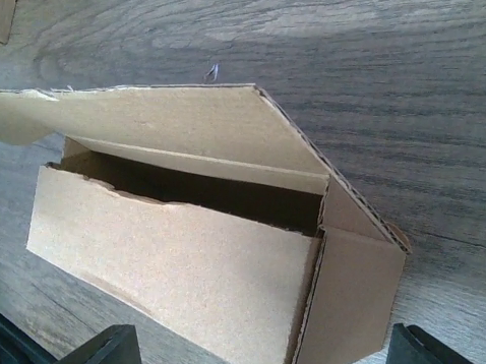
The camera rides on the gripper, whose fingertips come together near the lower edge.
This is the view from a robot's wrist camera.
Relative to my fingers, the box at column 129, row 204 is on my left.
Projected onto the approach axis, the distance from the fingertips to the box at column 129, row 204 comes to 8.4 cm.
